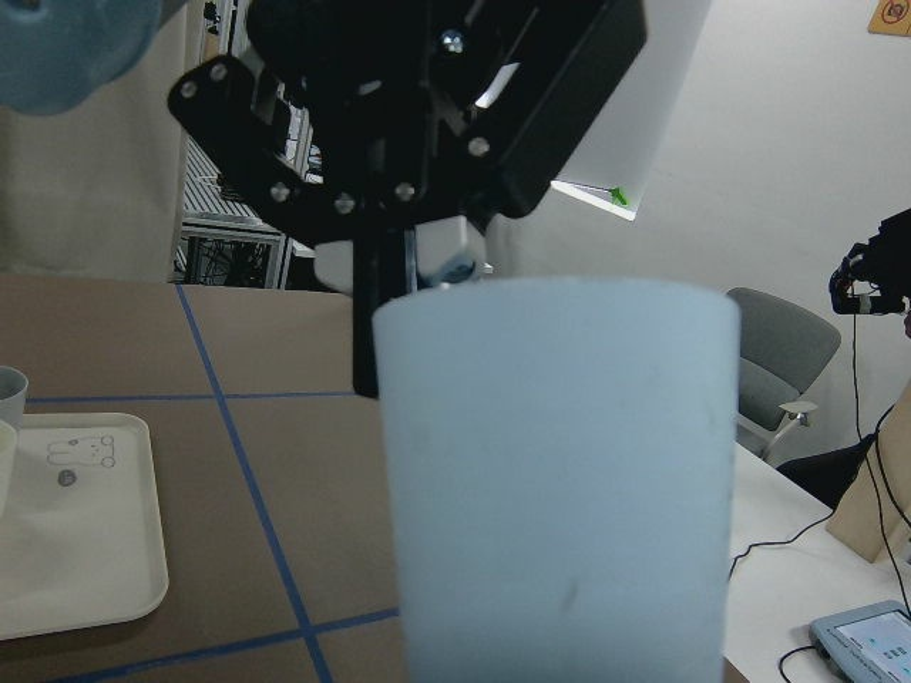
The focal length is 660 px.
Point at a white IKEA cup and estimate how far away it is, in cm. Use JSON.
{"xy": [558, 411], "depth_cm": 10.8}
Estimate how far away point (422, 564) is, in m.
0.12
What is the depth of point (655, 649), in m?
0.11
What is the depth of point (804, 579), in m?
1.03
